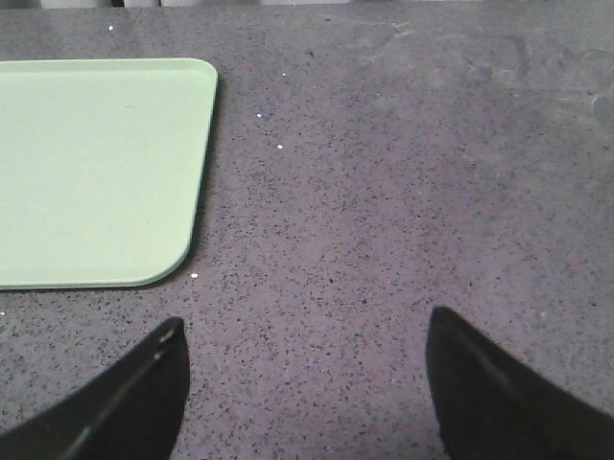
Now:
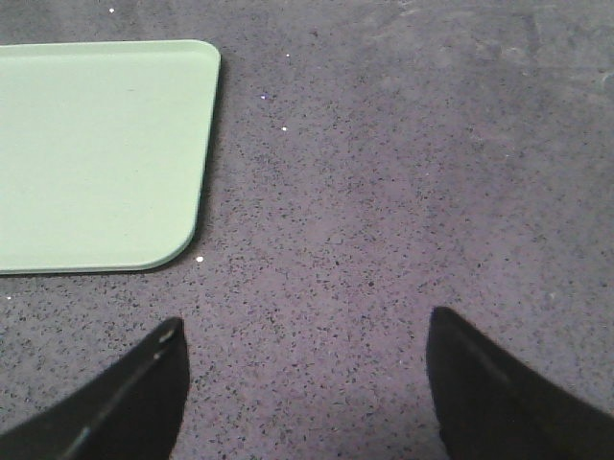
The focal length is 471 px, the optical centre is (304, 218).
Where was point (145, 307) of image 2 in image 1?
[139, 323]
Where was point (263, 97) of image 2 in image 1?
[259, 115]
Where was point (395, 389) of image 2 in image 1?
[388, 408]
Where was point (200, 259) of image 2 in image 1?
[194, 275]
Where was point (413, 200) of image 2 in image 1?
[406, 219]
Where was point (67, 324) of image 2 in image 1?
[60, 340]
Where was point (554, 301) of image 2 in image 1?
[545, 320]
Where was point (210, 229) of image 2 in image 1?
[205, 246]
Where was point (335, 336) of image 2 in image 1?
[328, 354]
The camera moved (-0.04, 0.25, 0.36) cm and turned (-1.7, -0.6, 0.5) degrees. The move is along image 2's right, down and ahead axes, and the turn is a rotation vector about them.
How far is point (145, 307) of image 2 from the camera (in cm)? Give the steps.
In image 1: (139, 323)
Lens distortion: small
With the camera's turn undone = (139, 323) rotated by (1.7, 0.6, -0.5) degrees = (146, 309)
Parallax in y = 309 - 307 = 2 px, too small to triangulate
Estimated depth ~ 30.4 cm
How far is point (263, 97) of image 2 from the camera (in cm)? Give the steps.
In image 1: (259, 115)
Lens distortion: small
With the camera's turn undone = (259, 115) rotated by (1.7, 0.6, -0.5) degrees = (263, 101)
Parallax in y = 101 - 97 = 4 px, too small to triangulate
Estimated depth ~ 43.4 cm
